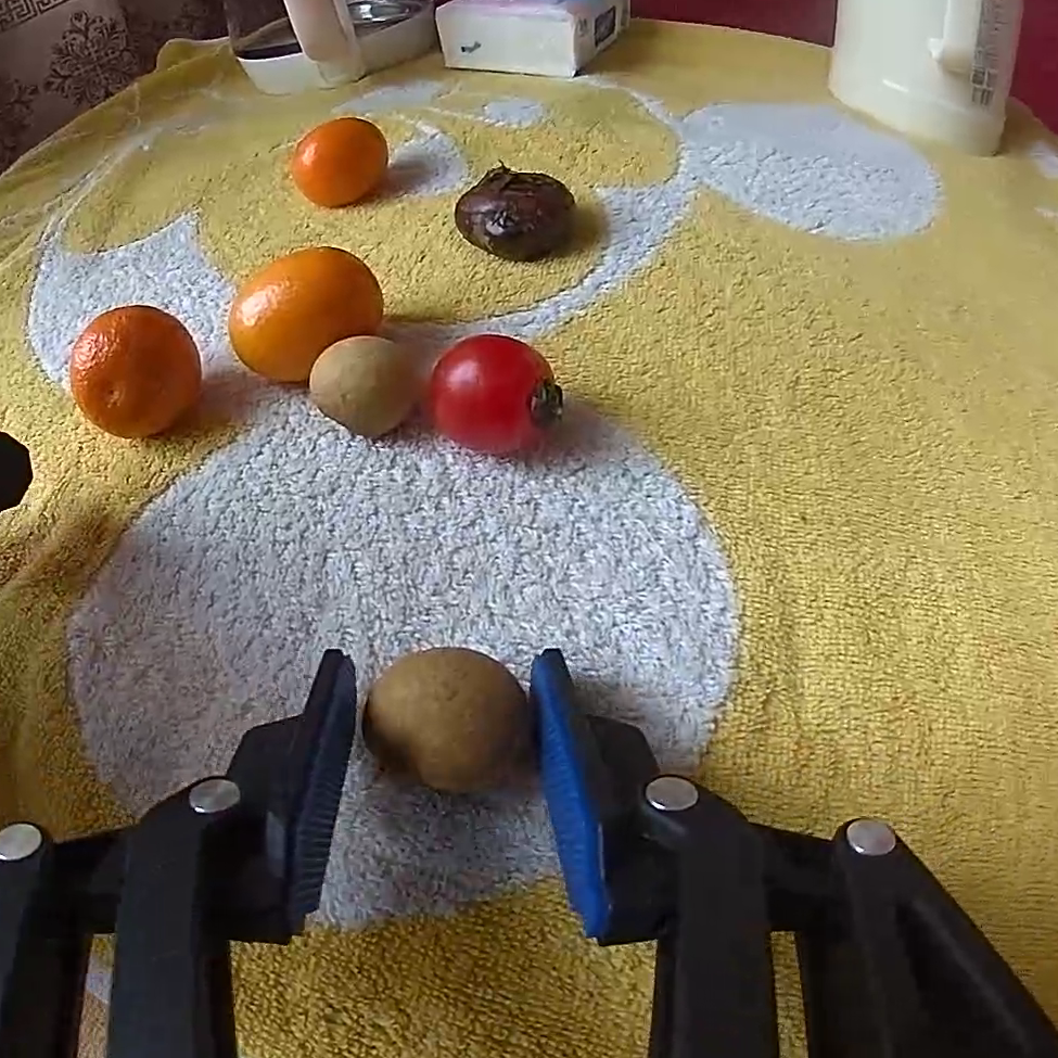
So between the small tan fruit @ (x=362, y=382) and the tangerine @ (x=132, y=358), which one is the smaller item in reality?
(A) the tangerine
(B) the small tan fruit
(B) the small tan fruit
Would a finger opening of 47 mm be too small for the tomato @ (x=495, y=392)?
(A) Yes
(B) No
(B) No
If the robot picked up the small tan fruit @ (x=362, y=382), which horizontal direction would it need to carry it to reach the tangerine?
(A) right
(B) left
(B) left
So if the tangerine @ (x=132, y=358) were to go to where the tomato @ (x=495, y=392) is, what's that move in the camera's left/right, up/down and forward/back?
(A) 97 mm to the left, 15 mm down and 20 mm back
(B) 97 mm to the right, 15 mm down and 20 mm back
(B) 97 mm to the right, 15 mm down and 20 mm back
